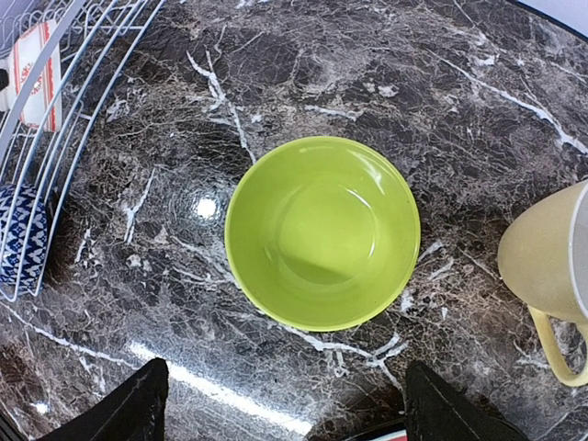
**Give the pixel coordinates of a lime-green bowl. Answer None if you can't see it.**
column 322, row 230

